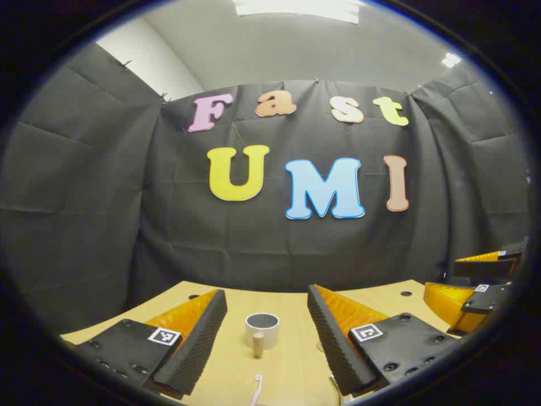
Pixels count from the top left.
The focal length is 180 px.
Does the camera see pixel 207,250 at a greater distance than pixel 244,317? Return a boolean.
True
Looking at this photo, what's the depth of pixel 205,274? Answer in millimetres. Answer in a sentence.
Pixel 205,274 is at a depth of 737 mm.
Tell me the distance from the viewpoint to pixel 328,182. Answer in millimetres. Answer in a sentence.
The distance from the camera to pixel 328,182 is 709 mm.
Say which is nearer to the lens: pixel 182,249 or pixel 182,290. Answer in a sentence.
Pixel 182,249 and pixel 182,290 differ in depth, and the closer of them is pixel 182,290.
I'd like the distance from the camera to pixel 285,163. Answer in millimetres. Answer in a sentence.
Judging by eye, pixel 285,163 is 749 mm from the camera.
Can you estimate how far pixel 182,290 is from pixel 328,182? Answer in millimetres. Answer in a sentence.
Taking depth into account, pixel 328,182 and pixel 182,290 are 806 mm apart.
